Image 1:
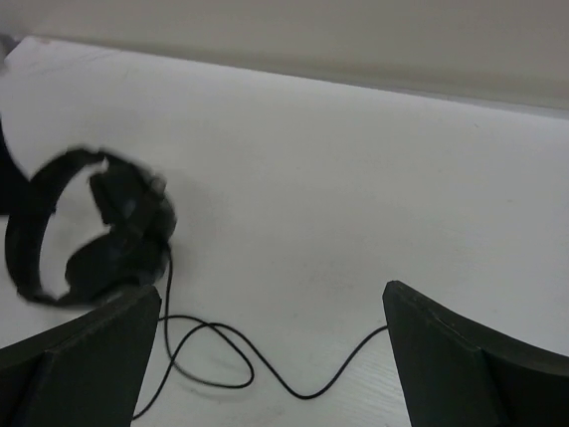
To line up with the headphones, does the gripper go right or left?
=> left
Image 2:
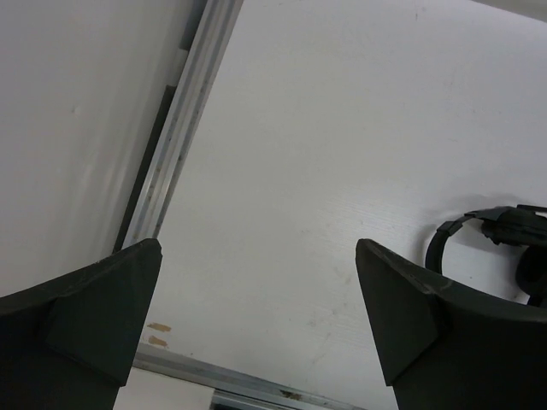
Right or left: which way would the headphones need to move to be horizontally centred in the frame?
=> left
